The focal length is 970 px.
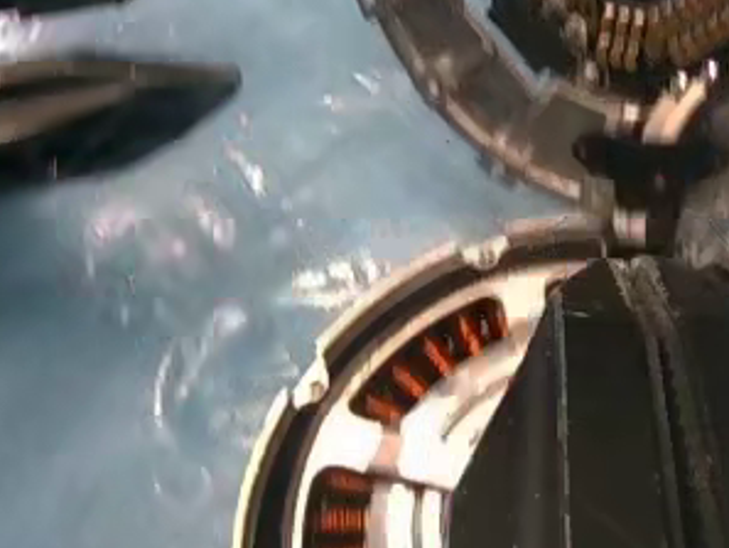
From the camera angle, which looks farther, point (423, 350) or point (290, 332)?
point (290, 332)

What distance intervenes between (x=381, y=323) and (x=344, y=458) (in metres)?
0.02

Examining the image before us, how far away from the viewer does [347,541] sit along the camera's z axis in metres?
0.16

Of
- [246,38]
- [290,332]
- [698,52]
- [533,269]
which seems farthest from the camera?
[246,38]

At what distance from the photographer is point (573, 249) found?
0.532ft

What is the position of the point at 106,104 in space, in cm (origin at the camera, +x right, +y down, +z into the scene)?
(-5.0, -3.4, 20.1)

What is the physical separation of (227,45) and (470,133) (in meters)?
0.14

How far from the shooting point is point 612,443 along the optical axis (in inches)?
2.64

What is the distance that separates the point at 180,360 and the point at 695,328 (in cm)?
15.8

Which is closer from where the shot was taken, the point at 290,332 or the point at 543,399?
the point at 543,399

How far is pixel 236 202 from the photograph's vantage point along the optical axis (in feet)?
0.81

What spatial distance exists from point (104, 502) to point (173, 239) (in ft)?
0.21

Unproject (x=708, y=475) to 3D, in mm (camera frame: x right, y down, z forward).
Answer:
(23, 14, 64)

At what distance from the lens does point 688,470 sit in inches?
2.54

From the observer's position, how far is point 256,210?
0.24m

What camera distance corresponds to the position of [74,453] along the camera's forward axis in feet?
0.70

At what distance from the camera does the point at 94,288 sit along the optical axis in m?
0.24

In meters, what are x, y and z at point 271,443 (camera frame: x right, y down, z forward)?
(-0.014, 0.027, 0.164)

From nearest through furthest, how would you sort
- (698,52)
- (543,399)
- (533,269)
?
(543,399) < (698,52) < (533,269)

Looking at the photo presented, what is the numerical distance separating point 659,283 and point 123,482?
14.6 centimetres

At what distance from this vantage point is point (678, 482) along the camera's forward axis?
64 millimetres
